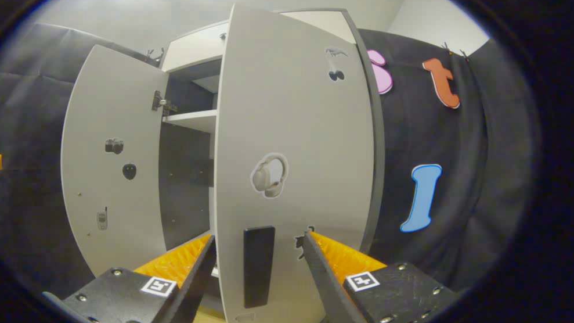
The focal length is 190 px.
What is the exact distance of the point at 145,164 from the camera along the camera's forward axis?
1.169 ft

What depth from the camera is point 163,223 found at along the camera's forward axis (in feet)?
1.395

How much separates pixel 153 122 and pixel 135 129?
63mm

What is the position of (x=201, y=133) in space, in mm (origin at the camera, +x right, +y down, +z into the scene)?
(-306, -117, 617)

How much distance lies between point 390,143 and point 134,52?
125.1cm

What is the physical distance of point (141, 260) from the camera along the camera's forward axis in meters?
0.305

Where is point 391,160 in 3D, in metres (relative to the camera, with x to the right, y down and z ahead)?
(0.377, -0.002, 0.599)

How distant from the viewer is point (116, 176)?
0.270 m

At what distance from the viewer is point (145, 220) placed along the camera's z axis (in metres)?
0.345

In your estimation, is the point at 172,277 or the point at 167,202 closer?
the point at 172,277

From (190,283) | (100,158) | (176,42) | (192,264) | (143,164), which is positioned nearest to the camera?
(190,283)

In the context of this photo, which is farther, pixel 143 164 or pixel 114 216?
pixel 143 164

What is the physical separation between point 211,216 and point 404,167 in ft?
2.541

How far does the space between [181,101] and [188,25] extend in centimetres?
148.5

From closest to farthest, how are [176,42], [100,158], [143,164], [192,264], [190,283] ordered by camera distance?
[190,283] < [192,264] < [100,158] < [143,164] < [176,42]

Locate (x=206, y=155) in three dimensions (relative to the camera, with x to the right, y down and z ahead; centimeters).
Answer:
(-30.2, -2.6, 66.0)

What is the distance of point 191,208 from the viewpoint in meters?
0.566

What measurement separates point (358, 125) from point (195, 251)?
29.3cm

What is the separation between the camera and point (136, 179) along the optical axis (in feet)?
1.078

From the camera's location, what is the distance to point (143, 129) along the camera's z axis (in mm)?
343

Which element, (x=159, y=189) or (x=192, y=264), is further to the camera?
(x=159, y=189)

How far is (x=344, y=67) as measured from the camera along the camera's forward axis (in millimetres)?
276

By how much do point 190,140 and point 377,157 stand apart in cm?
54.4
